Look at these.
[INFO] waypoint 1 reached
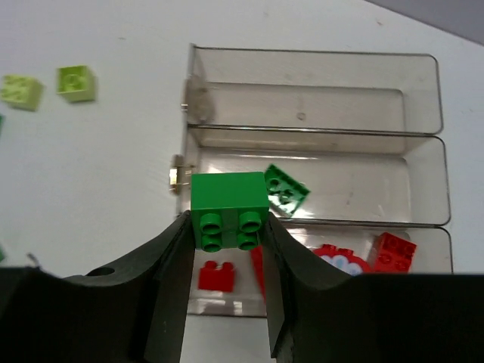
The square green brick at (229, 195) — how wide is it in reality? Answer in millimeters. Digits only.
33
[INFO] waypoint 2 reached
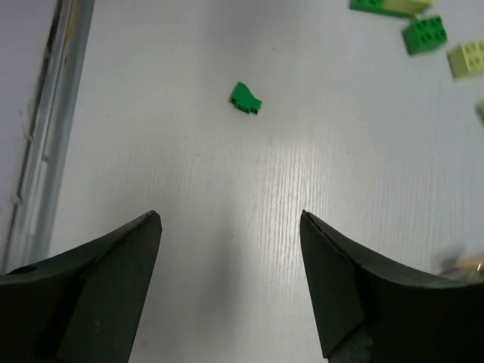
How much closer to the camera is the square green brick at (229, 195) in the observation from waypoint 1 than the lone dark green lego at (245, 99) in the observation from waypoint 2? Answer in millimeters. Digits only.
171
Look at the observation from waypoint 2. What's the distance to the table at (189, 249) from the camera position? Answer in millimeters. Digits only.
295
